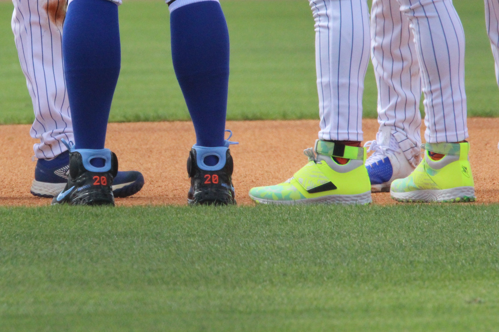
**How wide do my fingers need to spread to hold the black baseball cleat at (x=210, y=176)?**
0.10 m

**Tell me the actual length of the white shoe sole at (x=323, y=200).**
0.29 m

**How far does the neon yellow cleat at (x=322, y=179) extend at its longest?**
0.29 m

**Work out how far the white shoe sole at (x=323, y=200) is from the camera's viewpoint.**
2.40 m

